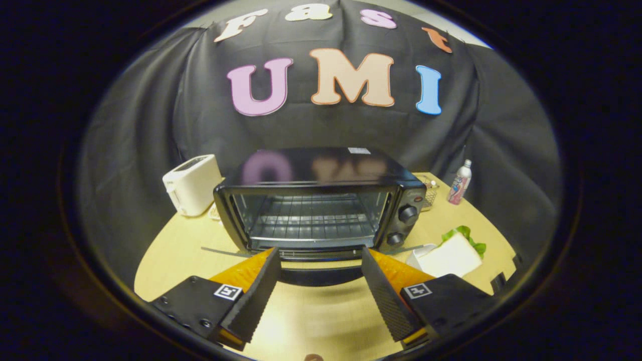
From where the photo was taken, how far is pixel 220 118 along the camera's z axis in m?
0.51

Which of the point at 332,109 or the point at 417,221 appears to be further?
the point at 332,109

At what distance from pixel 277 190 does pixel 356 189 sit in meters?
0.11

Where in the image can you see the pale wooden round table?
[311, 321]

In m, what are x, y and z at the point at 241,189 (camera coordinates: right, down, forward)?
(-0.118, 0.004, 0.208)

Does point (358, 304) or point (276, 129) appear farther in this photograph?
point (276, 129)

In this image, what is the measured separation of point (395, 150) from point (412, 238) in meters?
0.51

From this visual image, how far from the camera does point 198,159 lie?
45.8cm

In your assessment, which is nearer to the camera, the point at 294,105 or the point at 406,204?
the point at 406,204

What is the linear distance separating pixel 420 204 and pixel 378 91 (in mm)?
555

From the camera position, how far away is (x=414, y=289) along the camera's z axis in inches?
2.46

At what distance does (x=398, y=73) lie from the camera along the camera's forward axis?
474 millimetres

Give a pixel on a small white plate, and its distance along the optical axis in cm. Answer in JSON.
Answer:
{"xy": [419, 253], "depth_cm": 26.2}

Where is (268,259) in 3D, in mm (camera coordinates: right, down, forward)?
(-47, 68, 116)

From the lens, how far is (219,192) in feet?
0.67

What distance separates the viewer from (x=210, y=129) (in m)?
0.52

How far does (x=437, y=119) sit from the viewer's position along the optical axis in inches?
24.16

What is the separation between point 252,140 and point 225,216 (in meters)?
0.48

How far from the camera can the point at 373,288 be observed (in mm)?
98
